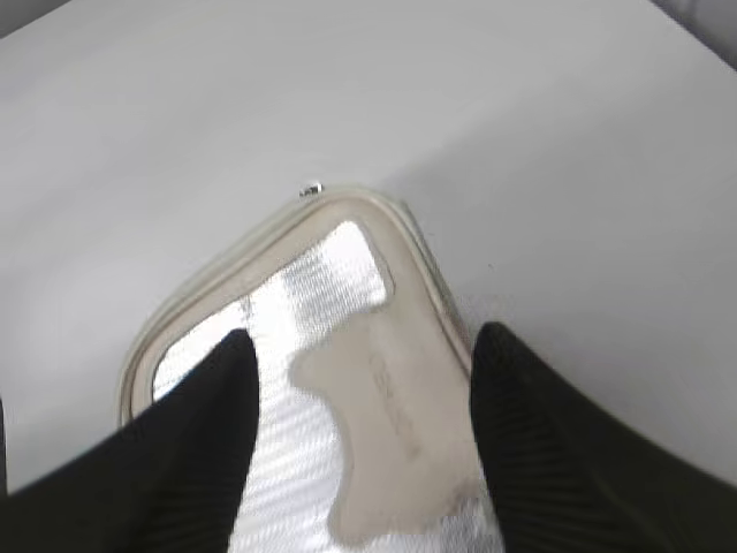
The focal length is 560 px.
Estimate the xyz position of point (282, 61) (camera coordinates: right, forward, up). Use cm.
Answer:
(-7.6, 48.8, 16.7)

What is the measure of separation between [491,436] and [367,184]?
30.9 centimetres

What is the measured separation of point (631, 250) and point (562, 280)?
0.138ft

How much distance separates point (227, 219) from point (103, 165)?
0.514 ft

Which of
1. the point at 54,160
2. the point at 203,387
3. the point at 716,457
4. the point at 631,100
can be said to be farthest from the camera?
the point at 54,160

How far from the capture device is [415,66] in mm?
437

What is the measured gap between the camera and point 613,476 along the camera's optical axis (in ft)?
0.224

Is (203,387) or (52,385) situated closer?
(203,387)

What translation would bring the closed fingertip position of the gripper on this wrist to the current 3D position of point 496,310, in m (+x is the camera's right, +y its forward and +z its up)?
(0.076, 0.213, -0.007)

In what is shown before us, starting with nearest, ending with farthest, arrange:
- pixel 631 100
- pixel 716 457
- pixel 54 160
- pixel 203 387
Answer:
1. pixel 203 387
2. pixel 716 457
3. pixel 631 100
4. pixel 54 160

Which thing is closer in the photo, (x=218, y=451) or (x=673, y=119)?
(x=218, y=451)

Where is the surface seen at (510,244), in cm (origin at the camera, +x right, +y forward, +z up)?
(8.6, 35.0, 0.7)

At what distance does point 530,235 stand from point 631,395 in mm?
107

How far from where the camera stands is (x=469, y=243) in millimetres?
359

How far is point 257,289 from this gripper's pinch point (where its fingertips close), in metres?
0.120

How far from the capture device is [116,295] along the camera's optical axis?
17.02 inches

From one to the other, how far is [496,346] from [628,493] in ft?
0.141

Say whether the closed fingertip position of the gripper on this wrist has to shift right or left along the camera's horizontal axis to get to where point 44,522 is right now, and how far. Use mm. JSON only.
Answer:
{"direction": "left", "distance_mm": 33}

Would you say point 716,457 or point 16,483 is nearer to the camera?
point 716,457

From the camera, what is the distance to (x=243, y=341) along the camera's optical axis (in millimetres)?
110

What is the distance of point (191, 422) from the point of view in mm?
83

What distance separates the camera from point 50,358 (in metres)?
0.426

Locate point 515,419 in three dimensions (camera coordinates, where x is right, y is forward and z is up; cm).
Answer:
(2.4, 9.3, -2.7)

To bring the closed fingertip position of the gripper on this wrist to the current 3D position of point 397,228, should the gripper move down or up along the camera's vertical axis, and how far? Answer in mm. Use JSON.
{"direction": "up", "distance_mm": 36}

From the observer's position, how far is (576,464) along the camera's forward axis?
71mm

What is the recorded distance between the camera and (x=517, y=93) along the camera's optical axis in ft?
1.298

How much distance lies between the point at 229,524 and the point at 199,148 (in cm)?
41.5
